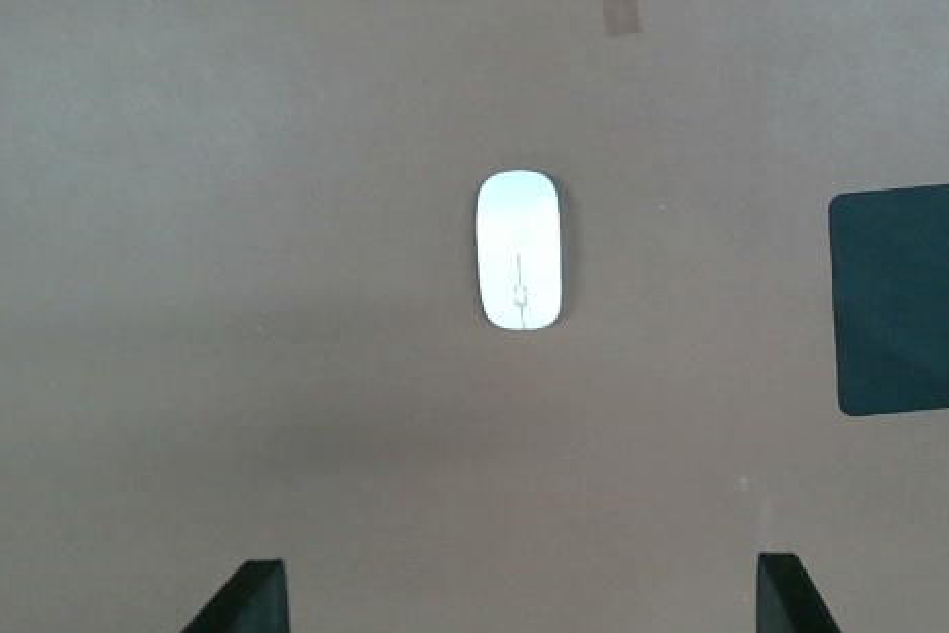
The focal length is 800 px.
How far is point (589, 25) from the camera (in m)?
0.544
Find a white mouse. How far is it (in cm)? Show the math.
Location: (517, 220)
Edges: (518, 171), (518, 328)
Apparent span = 328 - 171 = 157 px
Real span ≈ 11.3 cm
Distance from the camera = focal length * real span / apparent span = 800 * 11.3 / 157 = 57.6 cm
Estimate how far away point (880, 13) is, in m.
0.536
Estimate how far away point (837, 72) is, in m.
0.543
